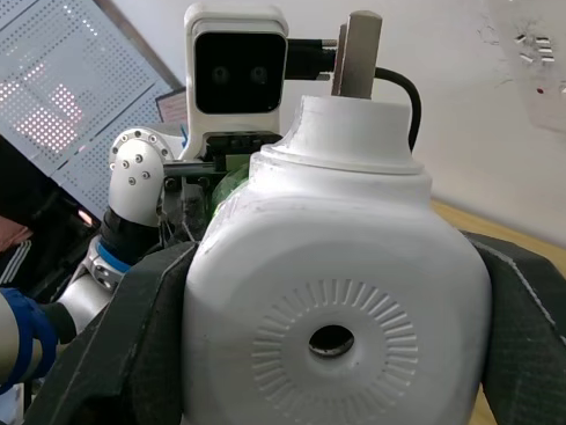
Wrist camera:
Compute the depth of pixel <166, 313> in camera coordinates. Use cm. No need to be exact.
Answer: 8
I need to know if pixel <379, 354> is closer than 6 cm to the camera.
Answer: no
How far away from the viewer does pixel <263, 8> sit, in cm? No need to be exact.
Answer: 20
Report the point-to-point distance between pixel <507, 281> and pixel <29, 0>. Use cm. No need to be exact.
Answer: 141
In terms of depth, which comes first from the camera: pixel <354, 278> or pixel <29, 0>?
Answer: pixel <354, 278>
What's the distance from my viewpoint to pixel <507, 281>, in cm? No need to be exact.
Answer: 8
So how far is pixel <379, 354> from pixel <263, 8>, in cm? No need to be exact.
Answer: 17
